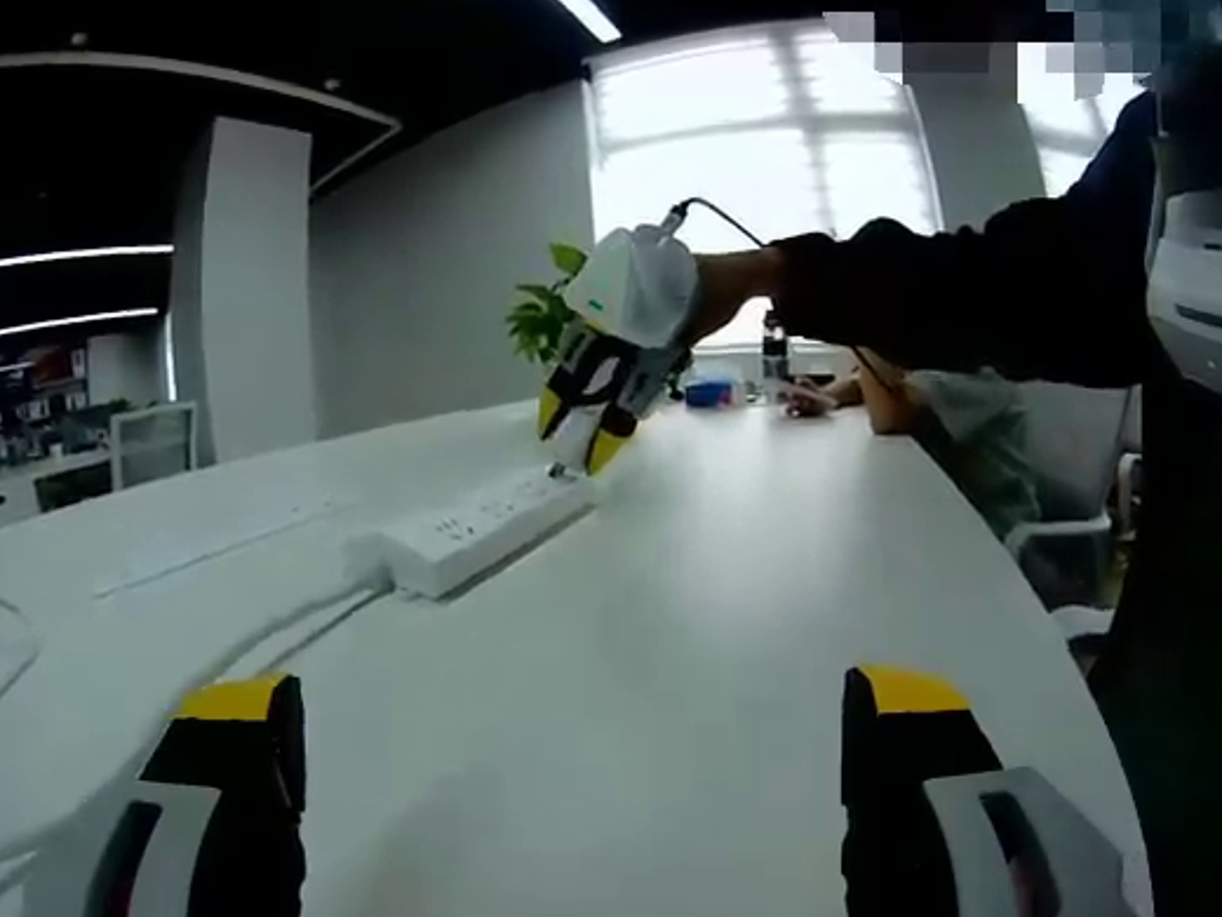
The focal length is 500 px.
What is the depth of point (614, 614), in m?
0.25
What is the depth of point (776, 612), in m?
0.23
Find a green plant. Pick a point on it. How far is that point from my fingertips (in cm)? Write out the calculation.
Where the fingertips would meet: pixel (551, 639), depth ≈ 12.4 cm
Green plant: pixel (536, 323), depth ≈ 103.9 cm
Forward = object depth - fingertip depth = 103.9 - 12.4 = 91.5 cm
Right of the fingertips ≈ -4.9 cm
Down from the fingertips ≈ -31.5 cm
Total distance = sqrt(forward^2 + right^2 + down^2) = sqrt(91.5^2 + (-4.9)^2 + (-31.5)^2) = 96.9 cm
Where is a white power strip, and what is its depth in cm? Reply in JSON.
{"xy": [433, 551], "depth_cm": 28.4}
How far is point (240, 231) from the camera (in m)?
2.52
